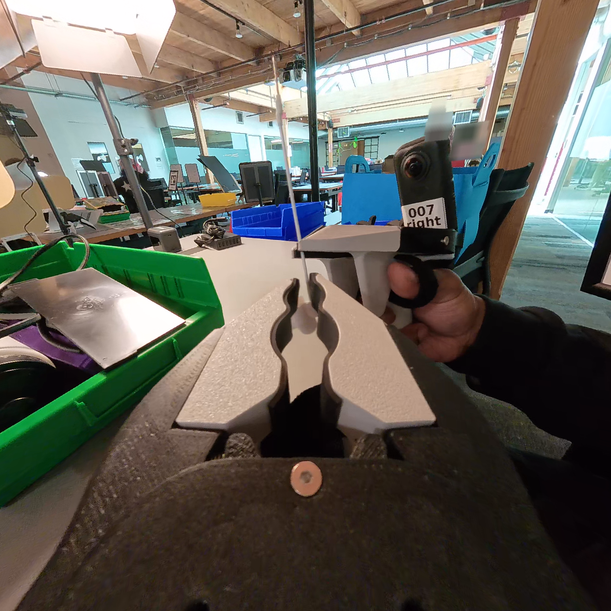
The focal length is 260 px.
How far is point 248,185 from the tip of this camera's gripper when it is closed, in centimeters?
220.7

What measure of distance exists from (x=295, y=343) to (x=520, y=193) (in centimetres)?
115.9

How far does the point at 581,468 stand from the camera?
0.885ft

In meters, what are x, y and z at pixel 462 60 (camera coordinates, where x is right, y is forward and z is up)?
(2.922, 4.779, 4.559)

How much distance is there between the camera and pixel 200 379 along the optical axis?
0.076 metres

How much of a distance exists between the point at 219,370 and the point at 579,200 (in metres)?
5.685

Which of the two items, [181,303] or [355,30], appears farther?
[355,30]

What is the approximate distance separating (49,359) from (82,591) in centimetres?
25.8

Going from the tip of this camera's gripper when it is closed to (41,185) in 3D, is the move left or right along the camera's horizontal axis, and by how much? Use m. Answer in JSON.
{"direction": "left", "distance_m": 1.288}

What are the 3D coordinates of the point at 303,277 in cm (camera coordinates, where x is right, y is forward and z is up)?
(-0.4, 47.5, 5.3)

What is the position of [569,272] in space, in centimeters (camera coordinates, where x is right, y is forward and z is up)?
(252.4, 245.4, 31.8)

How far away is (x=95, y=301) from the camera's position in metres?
0.259

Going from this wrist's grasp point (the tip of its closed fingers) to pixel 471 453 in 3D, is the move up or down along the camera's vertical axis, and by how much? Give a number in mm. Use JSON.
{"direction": "down", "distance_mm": 50}

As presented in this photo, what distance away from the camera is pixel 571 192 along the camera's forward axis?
12.914 ft

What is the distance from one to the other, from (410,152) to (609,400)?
25.8cm

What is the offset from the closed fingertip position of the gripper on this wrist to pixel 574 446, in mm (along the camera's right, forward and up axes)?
(323, 156, -186)

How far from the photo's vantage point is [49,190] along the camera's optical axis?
167.6 cm

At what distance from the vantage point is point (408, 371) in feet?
0.252

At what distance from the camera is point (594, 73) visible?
3.466 metres

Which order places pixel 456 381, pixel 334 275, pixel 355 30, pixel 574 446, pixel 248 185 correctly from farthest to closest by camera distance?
1. pixel 355 30
2. pixel 248 185
3. pixel 456 381
4. pixel 574 446
5. pixel 334 275

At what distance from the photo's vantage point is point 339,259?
179 millimetres

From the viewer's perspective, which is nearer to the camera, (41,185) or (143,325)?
(143,325)

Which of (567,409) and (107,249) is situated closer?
(567,409)

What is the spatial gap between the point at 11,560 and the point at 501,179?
130.5cm

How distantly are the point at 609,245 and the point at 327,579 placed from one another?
665mm

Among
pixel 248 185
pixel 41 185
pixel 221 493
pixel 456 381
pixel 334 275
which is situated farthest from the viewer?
pixel 248 185

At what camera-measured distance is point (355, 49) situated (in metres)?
4.635
